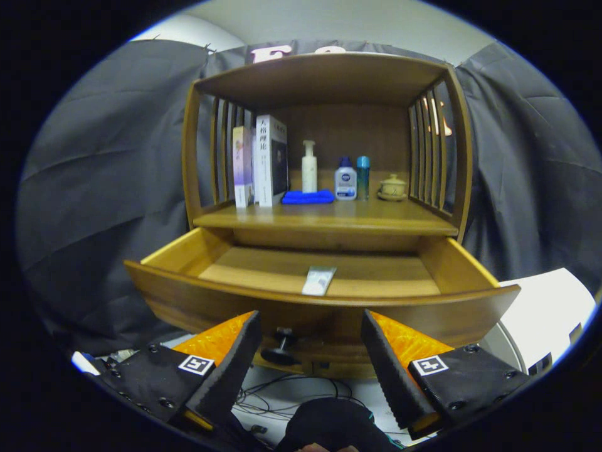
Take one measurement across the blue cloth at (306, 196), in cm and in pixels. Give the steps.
True span ≈ 13.3 cm
Edge pixels: (283, 196), (334, 196)
Apparent span = 334 - 283 = 51 px
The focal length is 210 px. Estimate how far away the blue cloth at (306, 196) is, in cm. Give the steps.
Distance from the camera = focal length × true span / apparent span = 210 × 13.3 / 51 = 54.8 cm
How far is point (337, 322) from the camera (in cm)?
16.5
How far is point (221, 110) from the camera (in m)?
0.430
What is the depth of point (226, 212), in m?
0.446
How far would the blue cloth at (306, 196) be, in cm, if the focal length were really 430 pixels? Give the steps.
Distance from the camera = focal length × true span / apparent span = 430 × 13.3 / 51 = 112.1 cm
